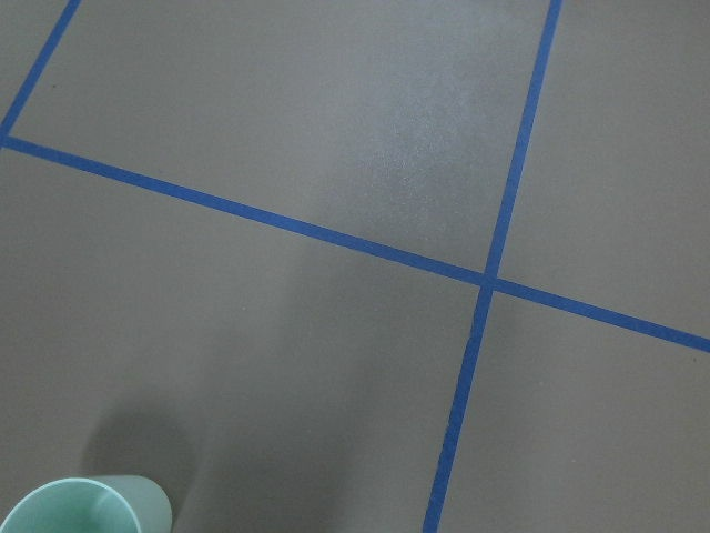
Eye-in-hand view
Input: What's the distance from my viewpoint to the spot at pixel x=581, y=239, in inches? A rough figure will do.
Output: approx. 16 in
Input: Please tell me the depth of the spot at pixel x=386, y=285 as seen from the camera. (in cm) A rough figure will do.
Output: approx. 39 cm
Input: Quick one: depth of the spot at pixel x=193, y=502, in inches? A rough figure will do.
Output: approx. 14 in
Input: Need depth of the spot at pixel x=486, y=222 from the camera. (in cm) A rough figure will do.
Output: approx. 40 cm
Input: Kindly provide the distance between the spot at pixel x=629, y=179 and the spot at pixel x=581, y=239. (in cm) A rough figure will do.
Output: approx. 7 cm
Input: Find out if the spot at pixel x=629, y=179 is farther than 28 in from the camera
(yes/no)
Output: no
